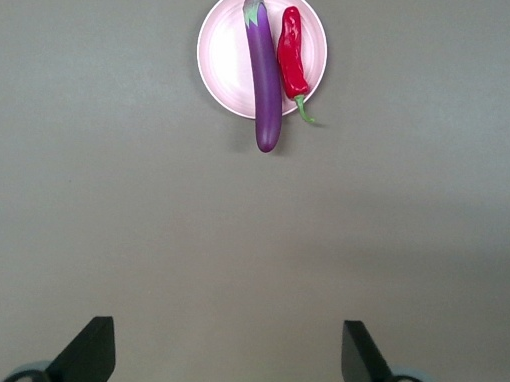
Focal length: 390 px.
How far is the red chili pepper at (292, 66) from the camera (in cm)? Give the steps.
True size ≈ 15.0 cm
Edge pixels: (285, 9), (299, 111)
Size in pixels = sqrt((299 - 285)^2 + (111 - 9)^2) = 103 px
Distance = focal length * true size / size in pixels = 390 * 15.0 / 103 = 56.8 cm
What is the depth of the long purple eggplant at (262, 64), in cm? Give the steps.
True size ≈ 3.7 cm
Edge pixels: (252, 66), (277, 63)
Size in pixels = sqrt((277 - 252)^2 + (66 - 63)^2) = 25 px
Distance = focal length * true size / size in pixels = 390 * 3.7 / 25 = 57.7 cm
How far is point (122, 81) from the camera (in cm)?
62.6
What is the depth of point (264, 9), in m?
0.561
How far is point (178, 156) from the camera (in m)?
0.644
